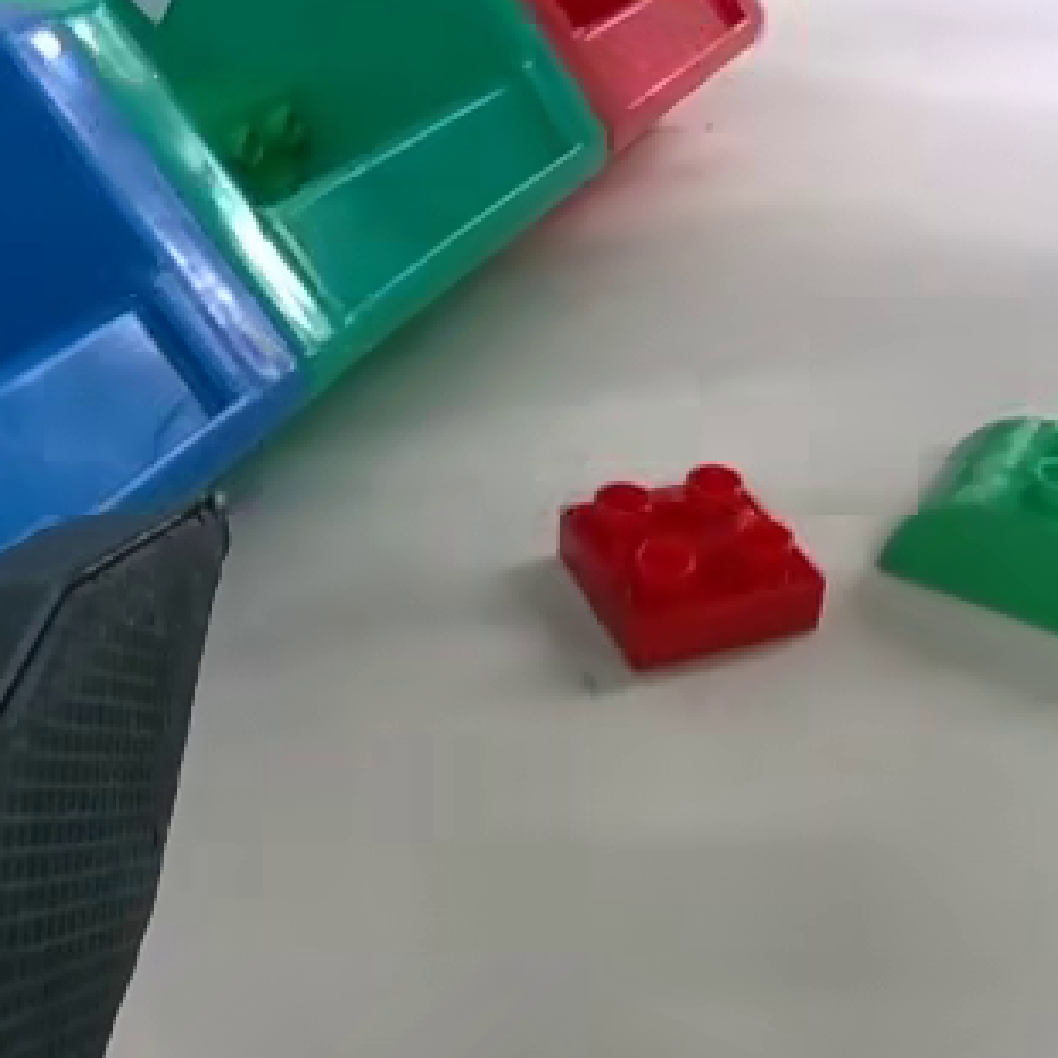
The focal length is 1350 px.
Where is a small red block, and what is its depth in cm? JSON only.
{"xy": [694, 571], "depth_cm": 22.6}
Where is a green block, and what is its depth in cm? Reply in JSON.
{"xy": [1018, 530], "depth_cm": 23.0}
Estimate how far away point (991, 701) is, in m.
0.22
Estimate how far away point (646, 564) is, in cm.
22.5
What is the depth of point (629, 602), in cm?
22.4
